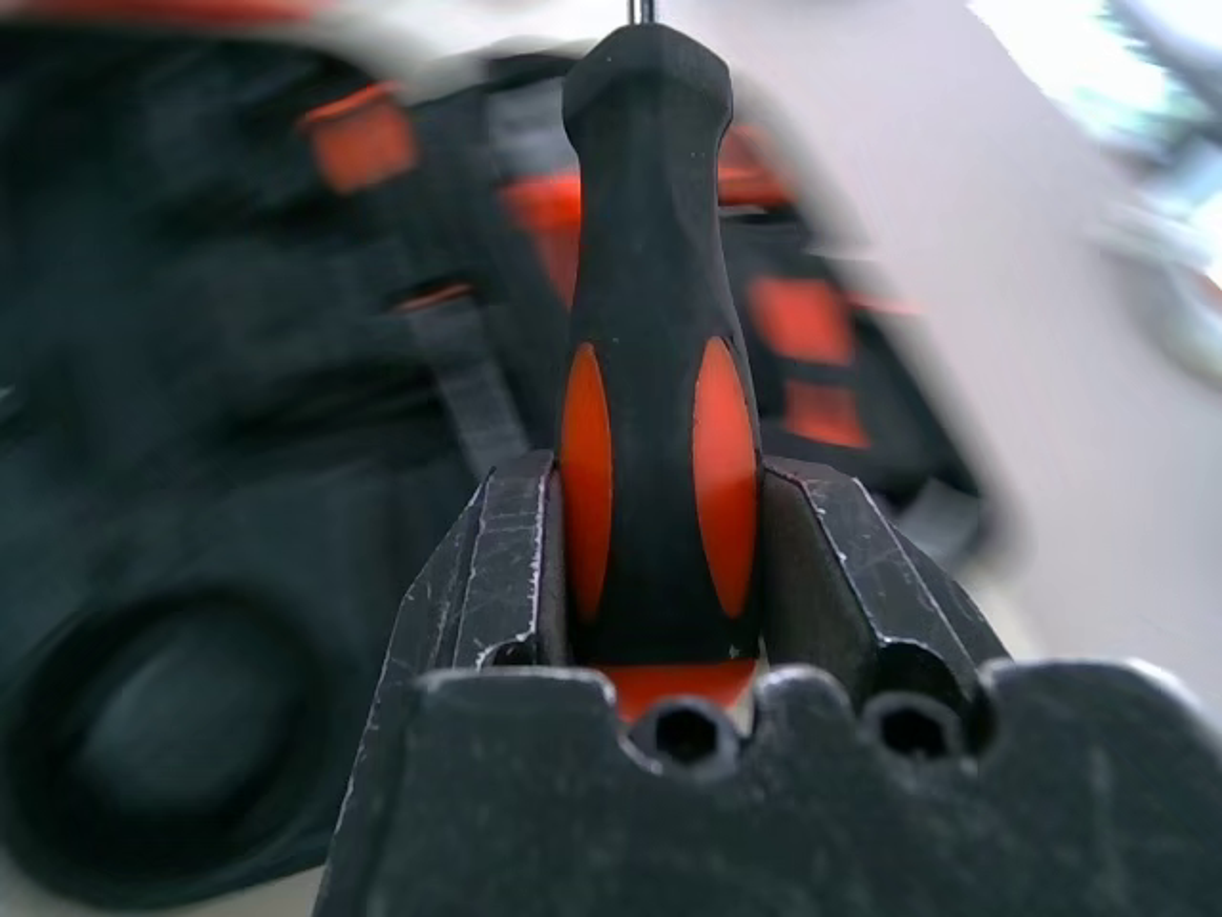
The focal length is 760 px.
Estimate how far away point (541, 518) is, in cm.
7.9
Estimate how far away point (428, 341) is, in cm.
22.7
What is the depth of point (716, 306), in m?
0.096
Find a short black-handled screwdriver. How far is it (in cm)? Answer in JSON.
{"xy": [650, 365], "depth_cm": 9.1}
